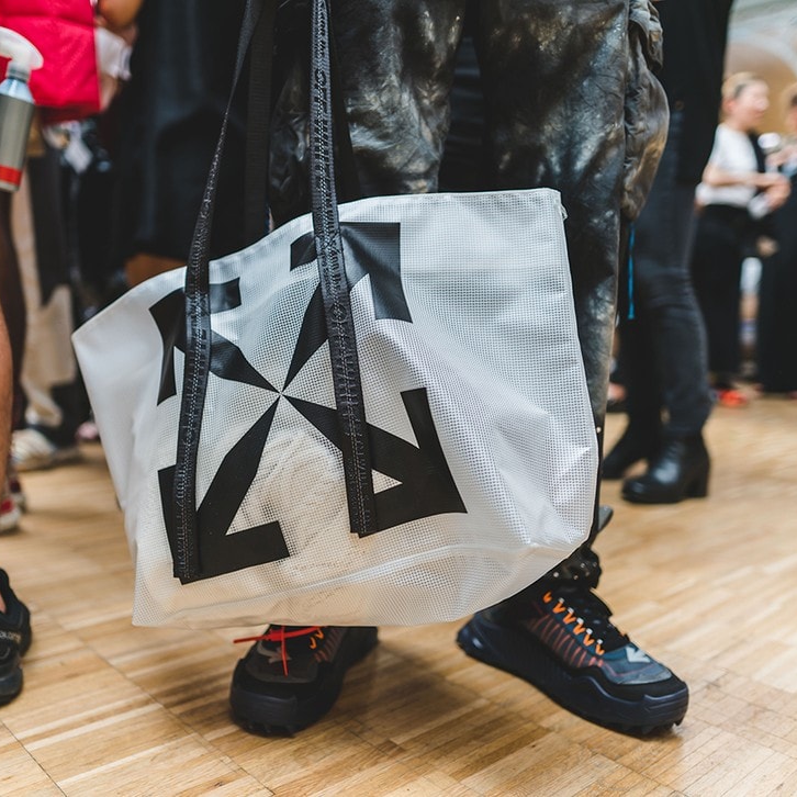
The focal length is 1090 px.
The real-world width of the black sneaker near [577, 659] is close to 0.12 meters.
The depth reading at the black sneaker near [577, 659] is 1.23 meters.
